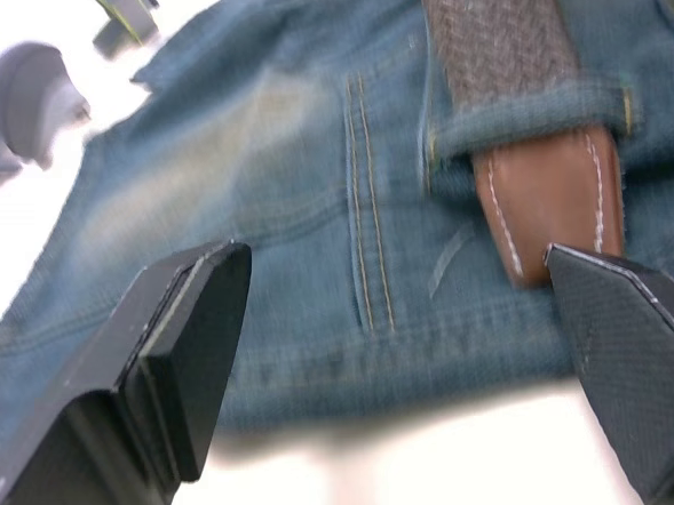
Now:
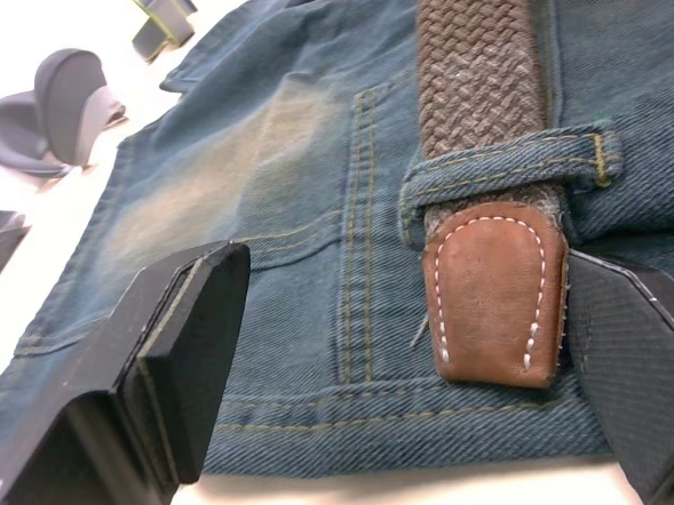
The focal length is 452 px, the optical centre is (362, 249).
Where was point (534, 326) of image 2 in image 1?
moved
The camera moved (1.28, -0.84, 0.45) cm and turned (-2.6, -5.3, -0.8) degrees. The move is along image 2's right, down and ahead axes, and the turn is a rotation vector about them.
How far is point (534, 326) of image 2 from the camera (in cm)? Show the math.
In image 1: it moved, so can't triangulate
Depth ≈ 8.4 cm
